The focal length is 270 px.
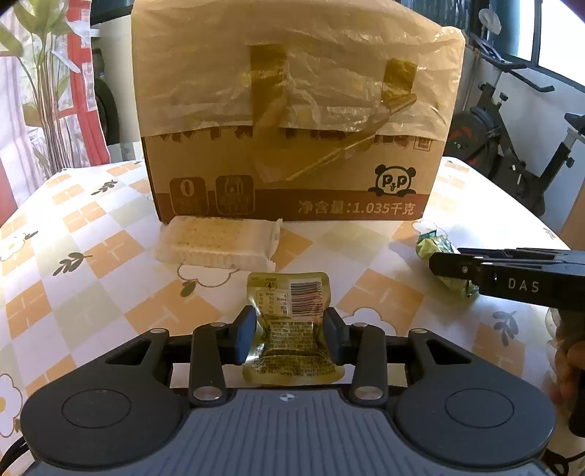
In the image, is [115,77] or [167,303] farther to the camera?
[115,77]

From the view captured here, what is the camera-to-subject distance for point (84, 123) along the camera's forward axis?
1.678ft

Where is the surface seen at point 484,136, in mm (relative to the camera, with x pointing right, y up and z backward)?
(1072, 614, -1116)

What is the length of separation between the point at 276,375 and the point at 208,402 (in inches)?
3.24

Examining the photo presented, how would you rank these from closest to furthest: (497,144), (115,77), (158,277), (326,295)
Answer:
1. (326,295)
2. (158,277)
3. (115,77)
4. (497,144)

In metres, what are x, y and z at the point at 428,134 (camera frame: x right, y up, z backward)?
(0.133, 0.108, -0.219)

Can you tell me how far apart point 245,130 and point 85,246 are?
203mm

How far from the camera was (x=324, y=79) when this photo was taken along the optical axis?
185 mm

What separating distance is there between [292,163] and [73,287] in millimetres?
228

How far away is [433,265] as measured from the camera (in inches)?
7.89

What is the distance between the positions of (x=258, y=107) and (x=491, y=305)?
0.262 metres

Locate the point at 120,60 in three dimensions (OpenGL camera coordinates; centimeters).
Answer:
(-82.2, 91.8, -90.8)

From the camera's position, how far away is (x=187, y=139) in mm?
209

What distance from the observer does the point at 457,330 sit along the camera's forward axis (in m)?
0.174

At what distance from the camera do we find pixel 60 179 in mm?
374

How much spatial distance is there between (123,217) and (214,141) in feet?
0.495

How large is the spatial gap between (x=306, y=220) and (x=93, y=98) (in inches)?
28.59

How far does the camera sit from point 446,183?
393mm

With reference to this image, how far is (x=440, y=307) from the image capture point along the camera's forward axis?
0.193 metres

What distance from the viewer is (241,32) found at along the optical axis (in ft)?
0.511

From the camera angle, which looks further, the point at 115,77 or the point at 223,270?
the point at 115,77

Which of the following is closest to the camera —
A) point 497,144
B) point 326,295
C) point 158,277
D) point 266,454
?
point 266,454

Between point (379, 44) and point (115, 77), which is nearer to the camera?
point (379, 44)
